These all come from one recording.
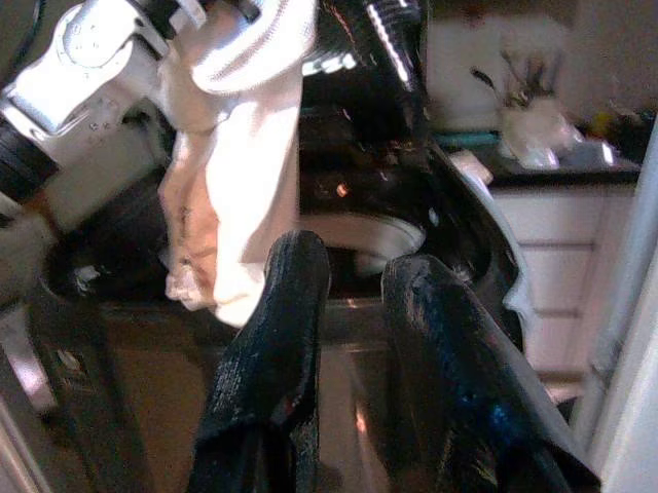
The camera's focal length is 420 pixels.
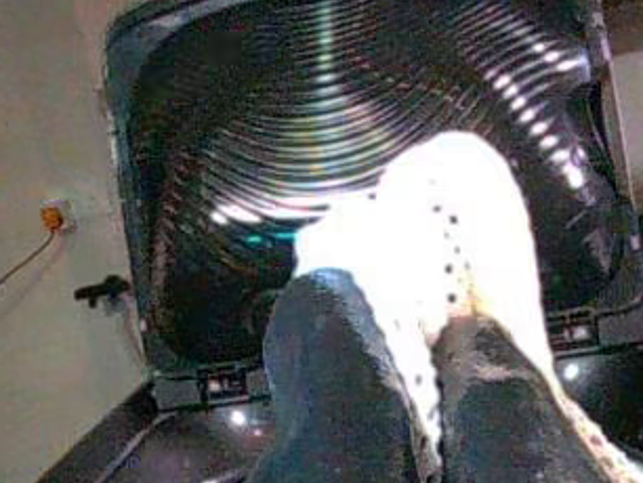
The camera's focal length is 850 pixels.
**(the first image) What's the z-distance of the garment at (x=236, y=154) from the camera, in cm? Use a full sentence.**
Seen from the camera, the garment at (x=236, y=154) lies at a depth of 35.4 cm.

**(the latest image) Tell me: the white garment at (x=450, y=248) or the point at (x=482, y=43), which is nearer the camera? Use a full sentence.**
Measured from the camera, the closer of the white garment at (x=450, y=248) and the point at (x=482, y=43) is the white garment at (x=450, y=248).

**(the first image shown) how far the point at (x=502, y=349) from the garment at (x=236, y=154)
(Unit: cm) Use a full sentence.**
The point at (x=502, y=349) and the garment at (x=236, y=154) sit about 32.2 cm from each other.

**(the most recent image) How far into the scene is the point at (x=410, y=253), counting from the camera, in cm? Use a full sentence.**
The distance from the camera to the point at (x=410, y=253) is 9.9 cm.

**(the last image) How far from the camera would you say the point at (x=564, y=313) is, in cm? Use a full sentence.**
The depth of the point at (x=564, y=313) is 75.1 cm.

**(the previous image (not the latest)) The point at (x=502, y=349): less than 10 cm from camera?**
yes

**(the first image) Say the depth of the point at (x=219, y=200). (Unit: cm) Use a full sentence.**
The depth of the point at (x=219, y=200) is 36.3 cm.

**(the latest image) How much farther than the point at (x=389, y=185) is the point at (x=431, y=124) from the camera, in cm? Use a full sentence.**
Relative to the camera, the point at (x=431, y=124) is deeper than the point at (x=389, y=185) by 66.3 cm.

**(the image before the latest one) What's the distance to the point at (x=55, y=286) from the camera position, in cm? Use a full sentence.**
The estimated depth of the point at (x=55, y=286) from the camera is 54.1 cm.

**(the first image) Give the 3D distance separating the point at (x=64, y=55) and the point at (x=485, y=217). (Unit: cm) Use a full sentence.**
distance from the point at (x=64, y=55) to the point at (x=485, y=217) is roughly 45.6 cm

